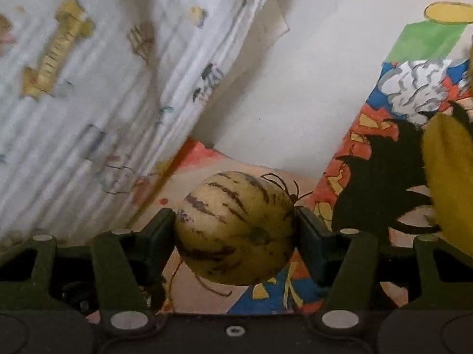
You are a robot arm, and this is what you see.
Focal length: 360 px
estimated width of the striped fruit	0.04 metres
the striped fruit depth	0.12 metres
